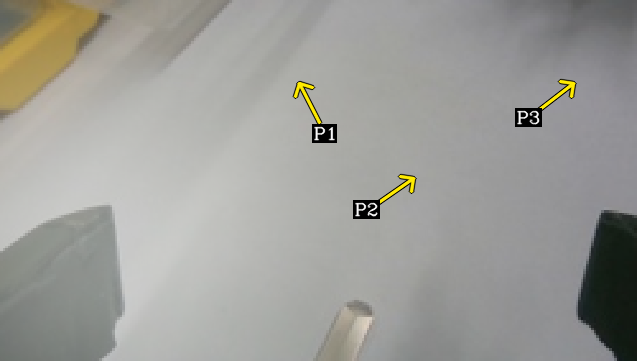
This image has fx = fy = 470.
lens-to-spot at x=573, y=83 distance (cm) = 25.0
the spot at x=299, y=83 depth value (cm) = 25.7
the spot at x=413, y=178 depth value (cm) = 21.4
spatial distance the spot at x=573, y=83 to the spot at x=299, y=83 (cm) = 14.4
